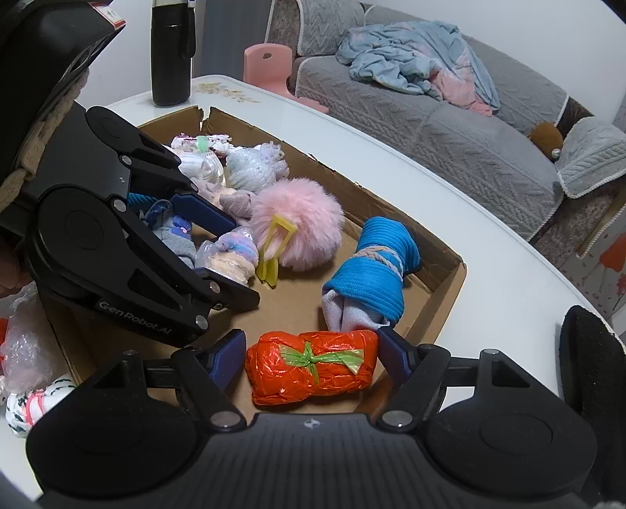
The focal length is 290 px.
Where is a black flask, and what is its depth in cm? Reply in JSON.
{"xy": [172, 38], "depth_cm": 29.6}
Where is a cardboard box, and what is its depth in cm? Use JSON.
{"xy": [90, 340], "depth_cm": 15.0}
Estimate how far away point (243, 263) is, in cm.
17.8
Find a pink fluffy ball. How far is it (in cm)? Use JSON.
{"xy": [301, 200], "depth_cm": 18.7}
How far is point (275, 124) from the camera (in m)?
0.38
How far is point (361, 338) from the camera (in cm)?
14.4
